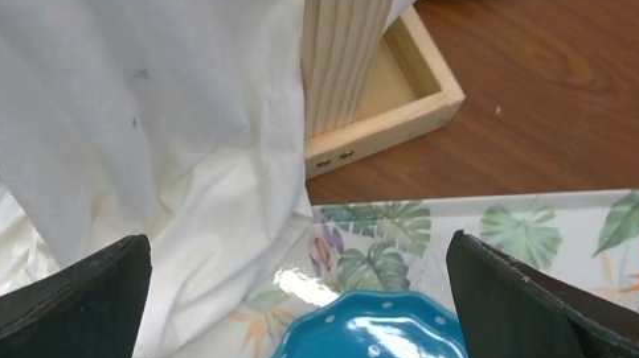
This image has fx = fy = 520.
Q1. left shift needed to align gripper with the leaf-printed tray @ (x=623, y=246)? Return a boolean.
A1. false

Q2. Looking at this frame, how far are the fingertips from the white garment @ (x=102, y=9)? (Unit: cm) Use a full sentence.
A2. From the fingertips, the distance to the white garment comes to 11.9 cm.

Q3. fingertips to the leaf-printed tray, forward component along the tool axis only? (Unit: cm) Use a full sentence.
A3. The forward distance from the fingertips along the approach axis to the leaf-printed tray is 15.9 cm.

